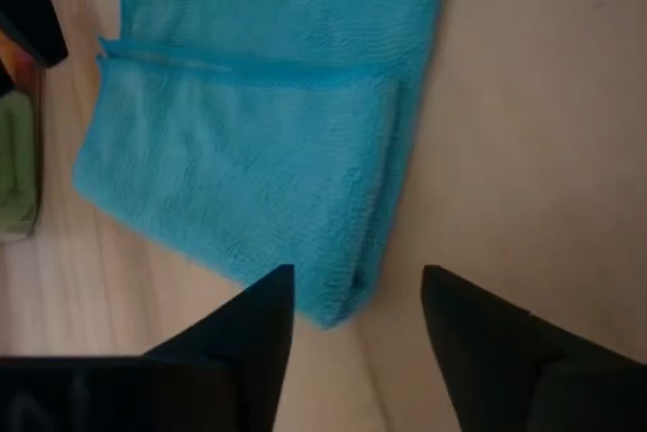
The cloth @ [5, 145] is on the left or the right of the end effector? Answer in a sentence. Measured against the claw, the cloth @ [5, 145] lies left.
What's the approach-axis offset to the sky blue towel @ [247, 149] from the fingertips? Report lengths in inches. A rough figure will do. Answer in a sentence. In the pointing direction, the distance still to close between the jaws and the sky blue towel @ [247, 149] is 3 in.
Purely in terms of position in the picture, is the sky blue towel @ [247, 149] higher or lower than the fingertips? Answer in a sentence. In the picture, the sky blue towel @ [247, 149] appears higher than the fingertips.
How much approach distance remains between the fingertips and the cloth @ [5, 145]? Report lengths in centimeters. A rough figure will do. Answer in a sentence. The fingertips would come level with the cloth @ [5, 145] after a forward move of 19 cm.
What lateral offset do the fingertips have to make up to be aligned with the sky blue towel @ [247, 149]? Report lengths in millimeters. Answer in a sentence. In the left-right direction, the sky blue towel @ [247, 149] is displaced from the claw by 46 mm to the left.
